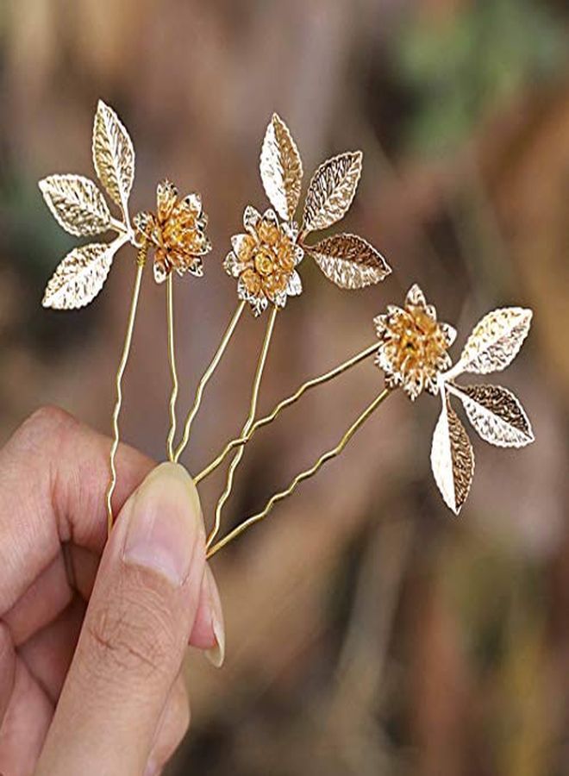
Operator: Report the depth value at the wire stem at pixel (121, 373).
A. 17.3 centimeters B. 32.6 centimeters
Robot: B
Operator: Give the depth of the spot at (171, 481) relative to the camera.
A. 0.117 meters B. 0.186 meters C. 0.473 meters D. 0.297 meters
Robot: D
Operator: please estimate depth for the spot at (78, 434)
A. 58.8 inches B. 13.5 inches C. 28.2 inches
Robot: B
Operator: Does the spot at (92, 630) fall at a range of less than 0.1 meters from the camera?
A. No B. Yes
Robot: A
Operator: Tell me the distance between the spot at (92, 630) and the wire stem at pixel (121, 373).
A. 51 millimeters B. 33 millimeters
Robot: A
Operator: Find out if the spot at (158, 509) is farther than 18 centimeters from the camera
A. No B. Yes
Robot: B
